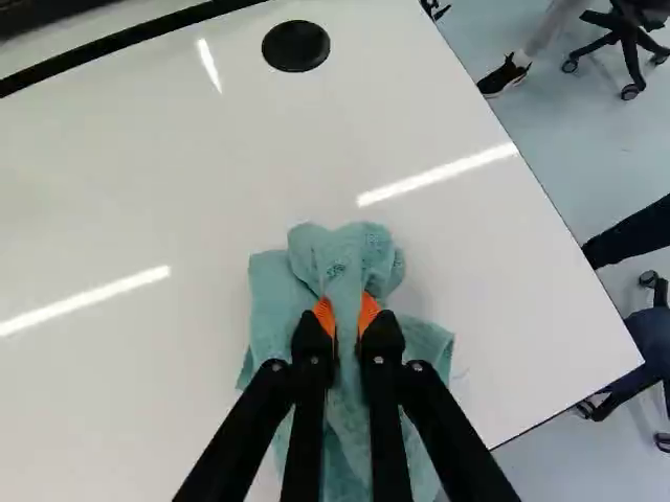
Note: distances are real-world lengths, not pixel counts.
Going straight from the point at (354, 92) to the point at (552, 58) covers 1787 mm.
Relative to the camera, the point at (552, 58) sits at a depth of 1341 mm.
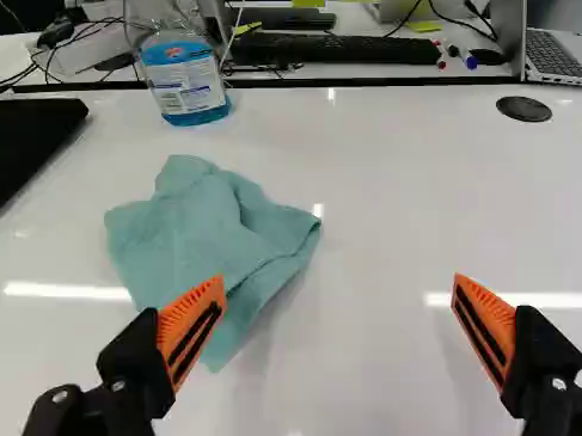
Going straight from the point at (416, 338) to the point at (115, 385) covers 206 mm.
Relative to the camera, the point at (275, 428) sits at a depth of 199 mm.
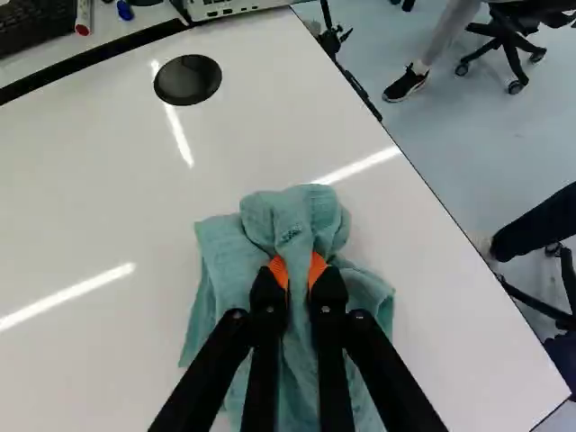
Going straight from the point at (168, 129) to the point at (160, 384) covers 269 mm.
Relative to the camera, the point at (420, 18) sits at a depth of 1505 mm.
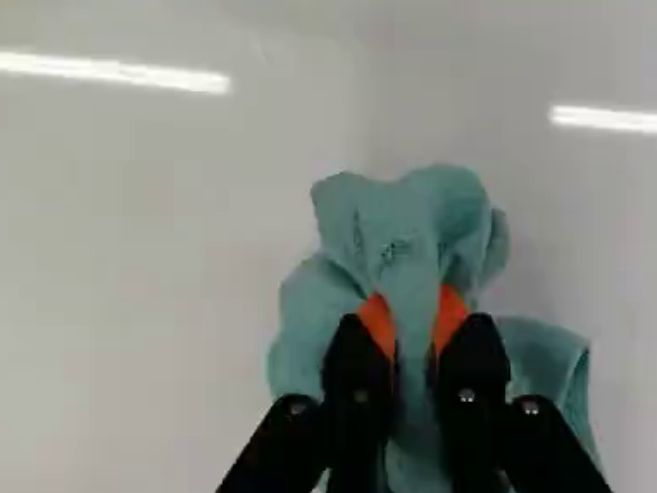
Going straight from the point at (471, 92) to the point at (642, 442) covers 277 mm.
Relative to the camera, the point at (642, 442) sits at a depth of 256 mm.
